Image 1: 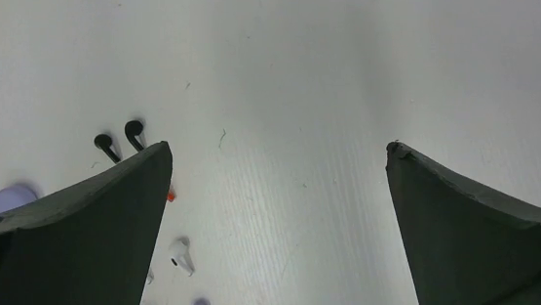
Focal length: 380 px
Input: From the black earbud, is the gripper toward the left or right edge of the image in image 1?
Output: Right
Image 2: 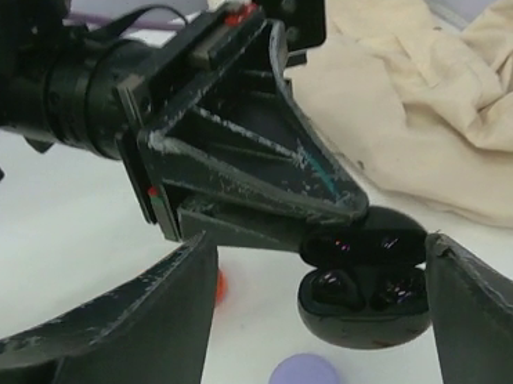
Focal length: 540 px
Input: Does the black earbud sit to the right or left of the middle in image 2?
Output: Right
